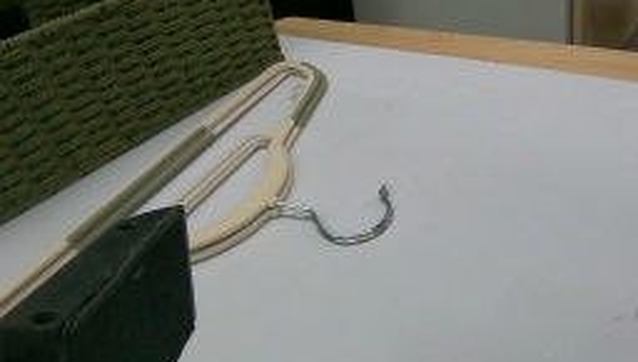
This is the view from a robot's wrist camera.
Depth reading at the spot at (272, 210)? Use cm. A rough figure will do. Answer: 36
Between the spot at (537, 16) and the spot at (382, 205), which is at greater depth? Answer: spot at (537, 16)
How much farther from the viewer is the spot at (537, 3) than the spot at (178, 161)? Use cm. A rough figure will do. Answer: 100
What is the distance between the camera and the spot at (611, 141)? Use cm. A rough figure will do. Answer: 33
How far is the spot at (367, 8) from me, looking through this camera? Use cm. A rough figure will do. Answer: 179
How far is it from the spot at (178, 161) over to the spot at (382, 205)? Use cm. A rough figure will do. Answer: 18
